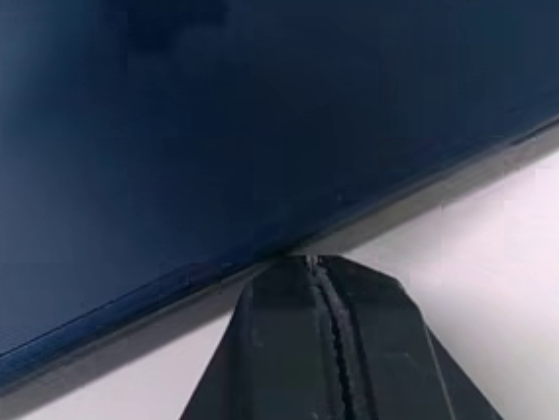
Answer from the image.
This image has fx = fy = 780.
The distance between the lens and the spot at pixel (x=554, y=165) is 113 millimeters.
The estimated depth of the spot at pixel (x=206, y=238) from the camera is 95 millimeters.
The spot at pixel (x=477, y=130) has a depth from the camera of 104 millimeters.
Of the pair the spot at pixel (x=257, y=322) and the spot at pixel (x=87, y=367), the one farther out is the spot at pixel (x=87, y=367).
